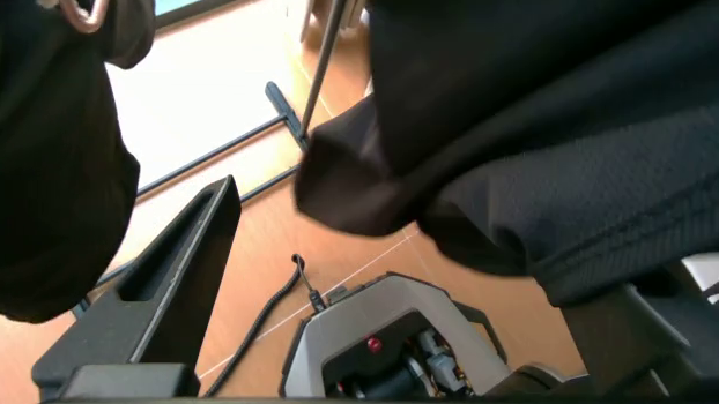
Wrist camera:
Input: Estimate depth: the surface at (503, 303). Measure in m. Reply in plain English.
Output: The distance between the lens and the surface at (503, 303) is 1.278 m.
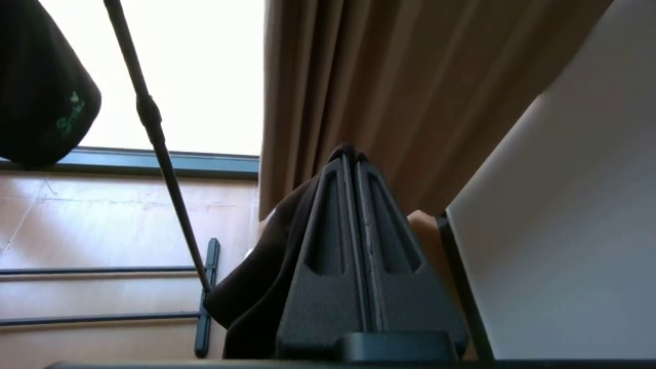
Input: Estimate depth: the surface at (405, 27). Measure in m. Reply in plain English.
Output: The distance between the lens and the surface at (405, 27) is 0.789 m.
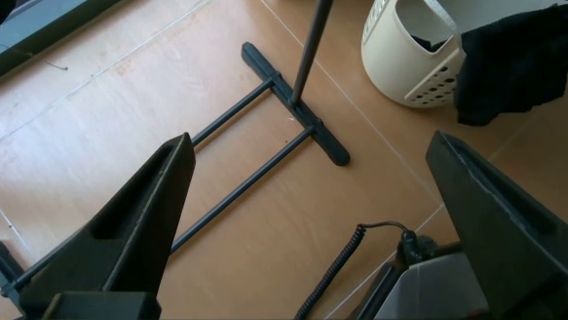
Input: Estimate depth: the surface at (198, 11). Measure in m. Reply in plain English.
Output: The distance between the lens and the surface at (198, 11) is 0.898 m.
